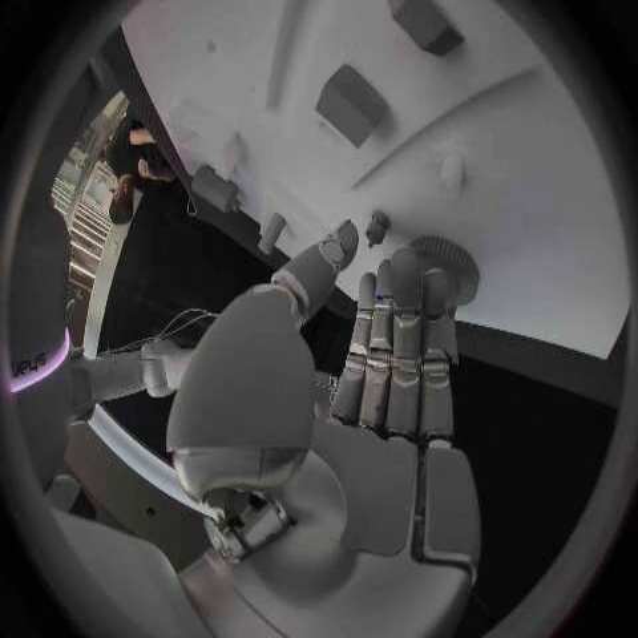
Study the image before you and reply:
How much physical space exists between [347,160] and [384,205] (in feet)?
0.124

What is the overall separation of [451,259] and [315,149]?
0.331ft

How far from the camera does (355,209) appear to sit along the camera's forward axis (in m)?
0.129

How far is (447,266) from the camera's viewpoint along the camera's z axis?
0.330 ft

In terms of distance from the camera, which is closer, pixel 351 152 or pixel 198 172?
pixel 351 152

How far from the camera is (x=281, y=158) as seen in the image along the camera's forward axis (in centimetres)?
11.7

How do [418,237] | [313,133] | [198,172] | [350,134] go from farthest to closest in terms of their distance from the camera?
[198,172]
[418,237]
[313,133]
[350,134]

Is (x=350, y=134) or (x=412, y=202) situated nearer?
(x=350, y=134)

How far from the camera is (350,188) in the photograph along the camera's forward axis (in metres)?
0.107

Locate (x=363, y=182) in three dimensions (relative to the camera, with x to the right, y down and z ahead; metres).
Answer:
(0.027, -0.071, 0.102)

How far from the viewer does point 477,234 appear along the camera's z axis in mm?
77

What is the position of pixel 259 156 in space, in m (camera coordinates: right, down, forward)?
(-0.053, -0.112, 0.124)

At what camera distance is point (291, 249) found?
258 mm

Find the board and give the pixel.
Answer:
(532, 174)

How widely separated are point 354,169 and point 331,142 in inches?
0.71

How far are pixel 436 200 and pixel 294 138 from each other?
0.090 metres

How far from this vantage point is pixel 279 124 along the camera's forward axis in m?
0.087

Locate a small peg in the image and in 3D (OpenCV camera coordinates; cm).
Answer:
(379, 226), at (4.1, -5.3, 11.8)

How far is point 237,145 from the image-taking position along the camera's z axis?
120 mm
